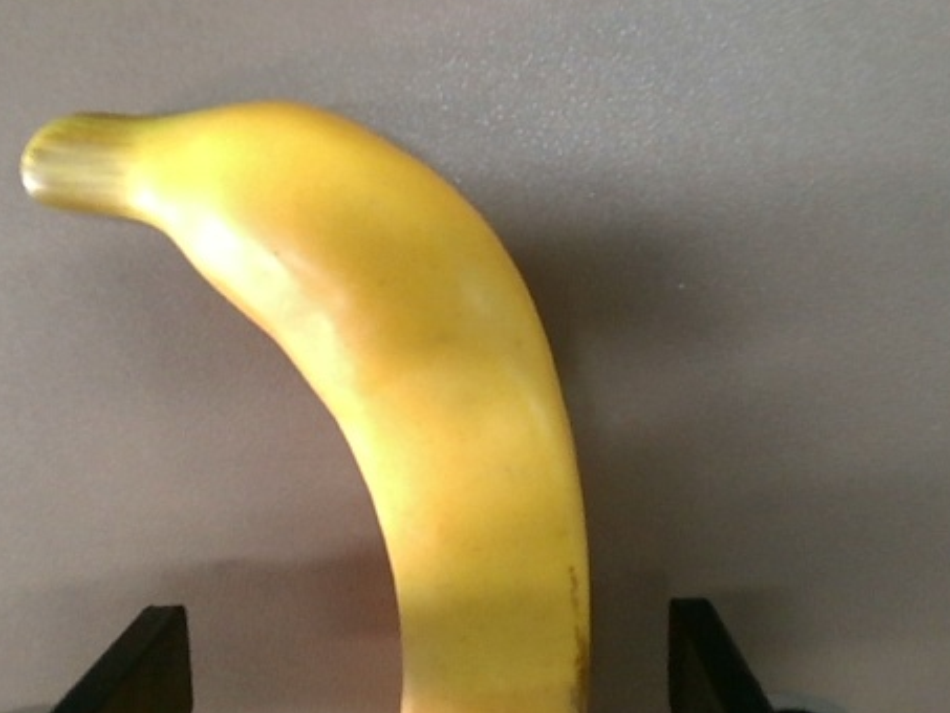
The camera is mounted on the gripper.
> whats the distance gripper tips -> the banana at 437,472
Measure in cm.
5.8
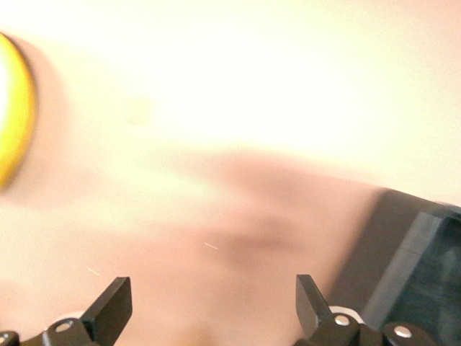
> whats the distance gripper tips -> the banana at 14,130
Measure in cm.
27.3
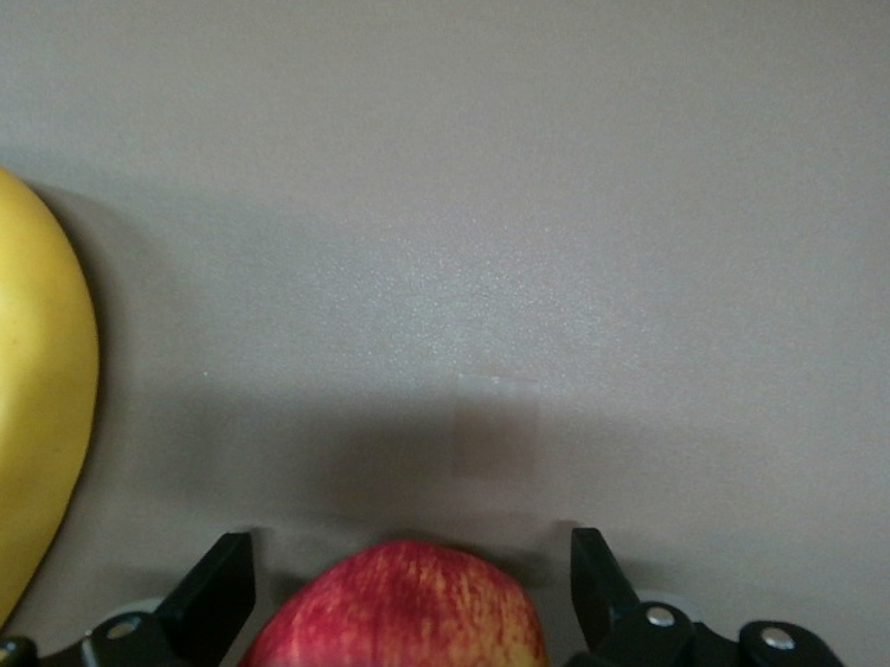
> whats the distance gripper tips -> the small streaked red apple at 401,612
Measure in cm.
5.2
